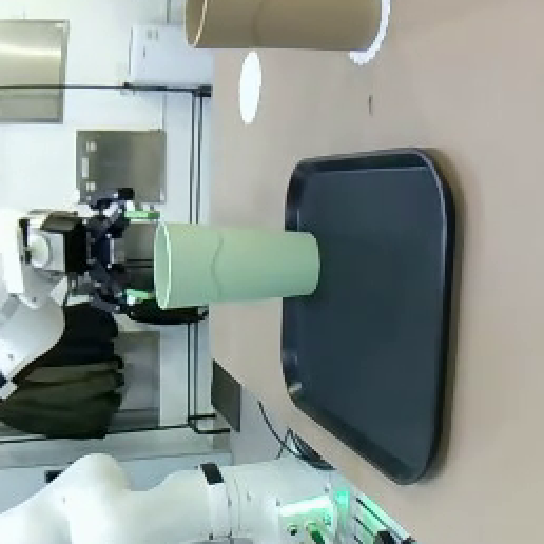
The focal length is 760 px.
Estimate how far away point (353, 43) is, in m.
0.627
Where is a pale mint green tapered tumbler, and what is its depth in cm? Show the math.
Location: (203, 262)
Endpoints: (154, 266), (319, 266)
Size in the image = 319 - 154 = 165 px
Physical size: about 16.5 cm
Depth = focal length * physical size / size in the image = 760 * 16.5 / 165 = 76.0 cm
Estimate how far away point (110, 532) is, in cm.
96.5
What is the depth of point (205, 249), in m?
0.716
